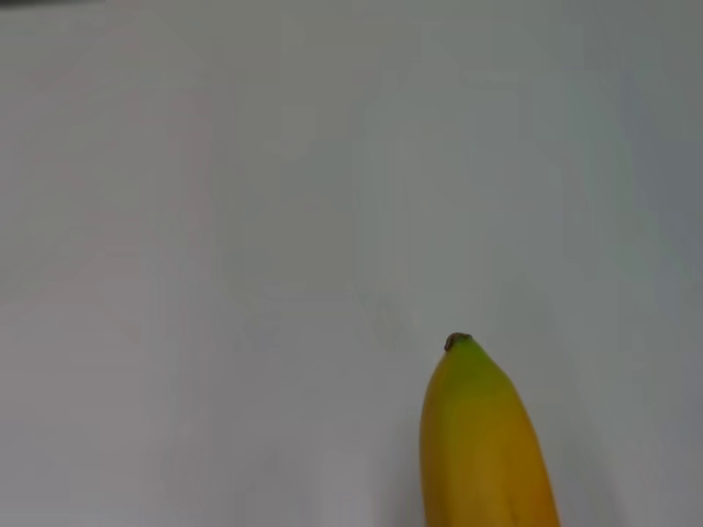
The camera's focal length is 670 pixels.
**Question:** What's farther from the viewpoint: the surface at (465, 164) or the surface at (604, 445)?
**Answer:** The surface at (465, 164)

